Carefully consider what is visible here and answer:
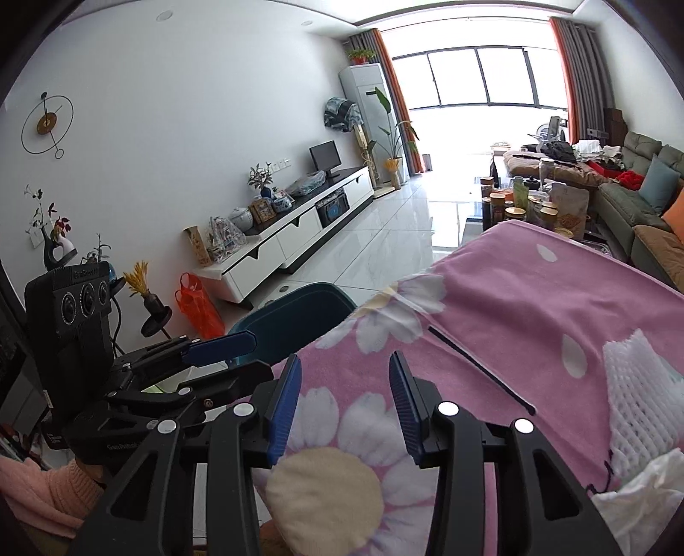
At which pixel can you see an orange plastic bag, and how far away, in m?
(199, 306), 1.396 m

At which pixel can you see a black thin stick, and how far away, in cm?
[479, 368], 17.6 cm

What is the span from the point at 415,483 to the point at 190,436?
13.1 centimetres

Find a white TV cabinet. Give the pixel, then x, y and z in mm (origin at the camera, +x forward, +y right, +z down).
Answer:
(299,231), at (1934, -342, -485)

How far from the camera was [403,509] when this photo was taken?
115mm

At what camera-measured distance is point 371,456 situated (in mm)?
151

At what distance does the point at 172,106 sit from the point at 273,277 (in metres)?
1.55

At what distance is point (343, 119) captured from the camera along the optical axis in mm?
2498

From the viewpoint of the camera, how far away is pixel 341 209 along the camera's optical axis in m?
2.29

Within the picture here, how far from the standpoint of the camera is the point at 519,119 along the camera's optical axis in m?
2.82

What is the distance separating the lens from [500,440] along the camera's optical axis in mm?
63

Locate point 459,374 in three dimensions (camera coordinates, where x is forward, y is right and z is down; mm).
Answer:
(178, 86, 59)

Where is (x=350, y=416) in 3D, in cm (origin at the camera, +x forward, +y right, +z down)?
(17.8, 0.4, 8.8)

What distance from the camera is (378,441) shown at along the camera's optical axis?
6.23 inches

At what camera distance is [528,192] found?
0.79m

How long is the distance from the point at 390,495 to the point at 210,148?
2.08 meters

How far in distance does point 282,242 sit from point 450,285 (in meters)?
1.70

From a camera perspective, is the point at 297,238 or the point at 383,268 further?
the point at 297,238

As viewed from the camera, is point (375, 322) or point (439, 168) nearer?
point (375, 322)

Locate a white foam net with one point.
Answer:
[637, 385]

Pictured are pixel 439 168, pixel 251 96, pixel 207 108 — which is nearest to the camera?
pixel 207 108
